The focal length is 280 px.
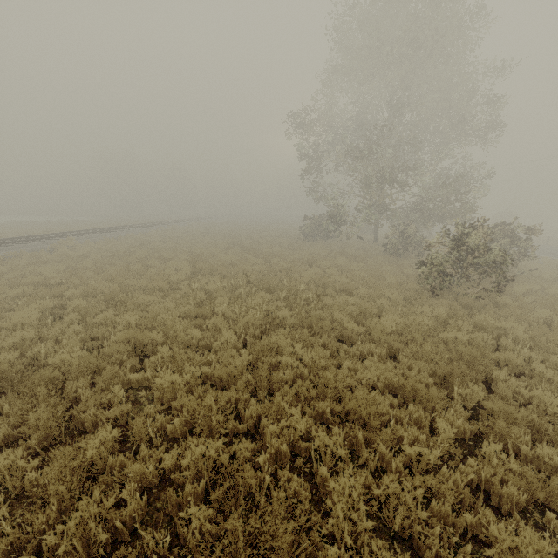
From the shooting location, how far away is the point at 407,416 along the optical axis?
15.3ft

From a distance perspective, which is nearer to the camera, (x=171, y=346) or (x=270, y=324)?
(x=171, y=346)

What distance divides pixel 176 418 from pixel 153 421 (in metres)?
0.35

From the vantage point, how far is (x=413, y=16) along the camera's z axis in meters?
17.2

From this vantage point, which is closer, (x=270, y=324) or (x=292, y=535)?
(x=292, y=535)

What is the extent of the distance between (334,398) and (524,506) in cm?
274

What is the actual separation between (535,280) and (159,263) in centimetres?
1966

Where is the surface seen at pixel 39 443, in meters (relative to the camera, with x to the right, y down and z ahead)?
(-3.55, 2.44, 4.14)

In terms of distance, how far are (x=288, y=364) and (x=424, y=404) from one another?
104 inches

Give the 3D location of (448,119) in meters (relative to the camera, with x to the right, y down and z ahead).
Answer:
(11.67, -11.01, 19.20)

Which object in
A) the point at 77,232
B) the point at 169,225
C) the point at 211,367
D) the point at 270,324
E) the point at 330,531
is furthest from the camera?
the point at 169,225

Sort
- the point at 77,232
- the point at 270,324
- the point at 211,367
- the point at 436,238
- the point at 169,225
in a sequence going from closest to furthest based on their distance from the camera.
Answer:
1. the point at 211,367
2. the point at 270,324
3. the point at 436,238
4. the point at 77,232
5. the point at 169,225

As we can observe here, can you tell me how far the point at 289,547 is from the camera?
2.59 meters

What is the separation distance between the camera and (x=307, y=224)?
25.5 meters

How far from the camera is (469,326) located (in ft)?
24.7

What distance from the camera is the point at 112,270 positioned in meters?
12.8

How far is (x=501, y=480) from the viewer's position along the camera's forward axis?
3.82 metres

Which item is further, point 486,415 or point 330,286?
point 330,286

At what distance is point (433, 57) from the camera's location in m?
17.2

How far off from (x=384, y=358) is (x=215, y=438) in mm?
4412

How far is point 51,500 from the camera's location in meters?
3.34

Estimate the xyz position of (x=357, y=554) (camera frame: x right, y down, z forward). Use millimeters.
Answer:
(868, 3027, 3070)
